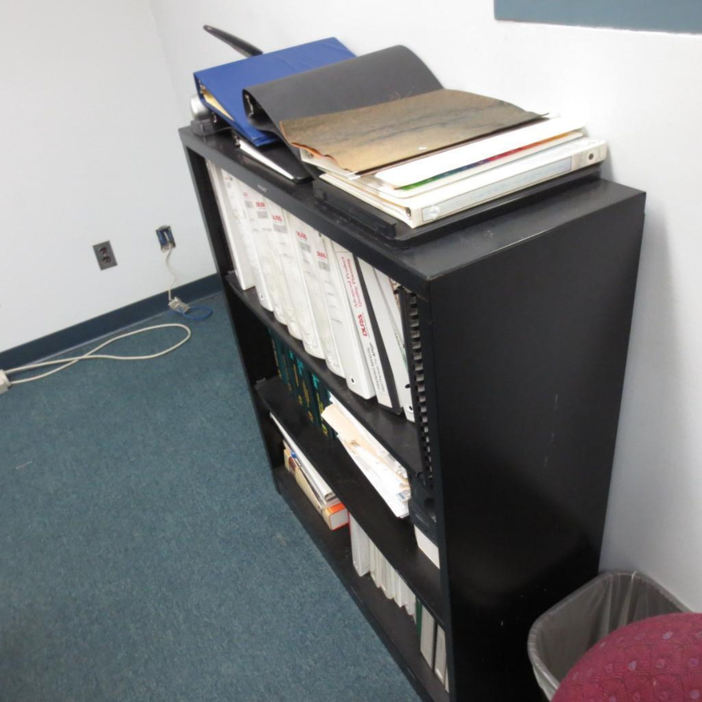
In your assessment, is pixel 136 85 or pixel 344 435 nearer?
pixel 344 435

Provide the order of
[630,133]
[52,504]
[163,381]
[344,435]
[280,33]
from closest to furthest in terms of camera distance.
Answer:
1. [630,133]
2. [344,435]
3. [280,33]
4. [52,504]
5. [163,381]

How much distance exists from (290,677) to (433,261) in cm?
105

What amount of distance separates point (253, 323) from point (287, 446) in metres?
0.34

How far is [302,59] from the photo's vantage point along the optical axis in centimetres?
103

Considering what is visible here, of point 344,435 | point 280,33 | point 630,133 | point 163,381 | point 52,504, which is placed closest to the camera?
point 630,133

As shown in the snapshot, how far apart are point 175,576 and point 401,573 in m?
0.74

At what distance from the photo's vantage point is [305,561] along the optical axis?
148cm

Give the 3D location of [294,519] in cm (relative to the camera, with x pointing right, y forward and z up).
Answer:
(-15, 159, -44)

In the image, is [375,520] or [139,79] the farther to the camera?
[139,79]

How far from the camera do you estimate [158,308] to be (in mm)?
2564

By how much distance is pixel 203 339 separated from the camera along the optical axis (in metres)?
2.36

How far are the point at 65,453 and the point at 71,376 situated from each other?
0.45 metres

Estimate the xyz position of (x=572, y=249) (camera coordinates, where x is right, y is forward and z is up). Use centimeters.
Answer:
(23, 63, 11)

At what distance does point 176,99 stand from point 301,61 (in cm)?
145

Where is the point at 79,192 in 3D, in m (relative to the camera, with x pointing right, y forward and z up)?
(-1.01, 2.24, 0.59)

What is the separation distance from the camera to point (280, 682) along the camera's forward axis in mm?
1251

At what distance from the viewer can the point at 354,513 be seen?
3.73ft

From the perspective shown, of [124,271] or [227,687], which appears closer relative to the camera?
[227,687]

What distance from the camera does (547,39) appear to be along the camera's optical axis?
705 millimetres

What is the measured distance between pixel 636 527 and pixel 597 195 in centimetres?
53

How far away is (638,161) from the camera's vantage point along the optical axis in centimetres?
67

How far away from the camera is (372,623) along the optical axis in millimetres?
1312
